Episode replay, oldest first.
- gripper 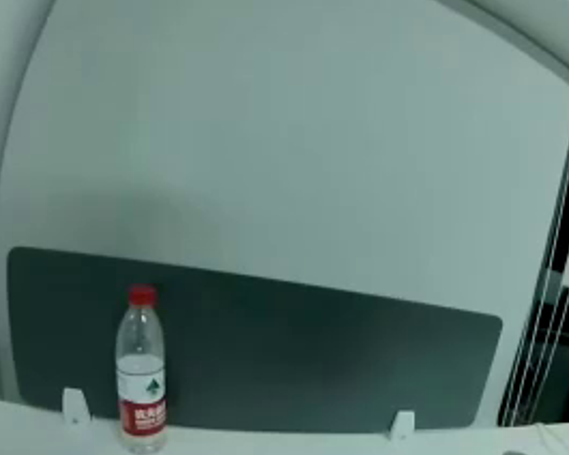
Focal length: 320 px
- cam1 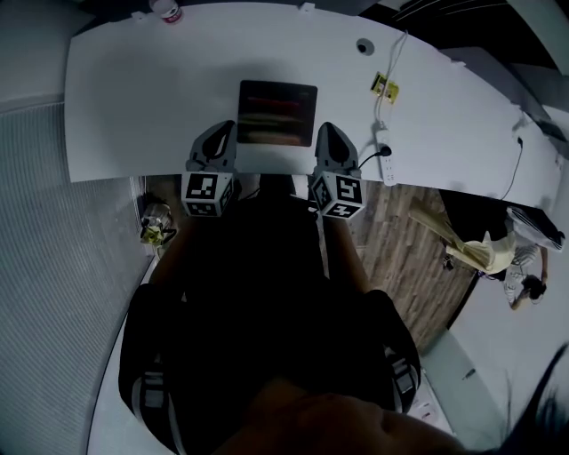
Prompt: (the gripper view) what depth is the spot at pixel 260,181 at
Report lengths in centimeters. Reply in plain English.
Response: It's 65.2 cm away.

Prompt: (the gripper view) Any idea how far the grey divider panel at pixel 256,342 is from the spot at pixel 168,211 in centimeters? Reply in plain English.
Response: Looks like 31.6 cm.

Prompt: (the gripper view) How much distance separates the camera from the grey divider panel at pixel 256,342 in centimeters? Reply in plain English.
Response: It's roughly 46.2 cm from the lens.

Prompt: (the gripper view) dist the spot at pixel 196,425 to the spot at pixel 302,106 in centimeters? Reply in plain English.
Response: 58.9 cm

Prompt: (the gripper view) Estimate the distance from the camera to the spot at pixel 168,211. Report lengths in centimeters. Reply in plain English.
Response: Estimated at 64.9 cm.

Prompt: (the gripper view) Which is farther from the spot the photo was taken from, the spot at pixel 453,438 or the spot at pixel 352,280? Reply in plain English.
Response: It's the spot at pixel 352,280.

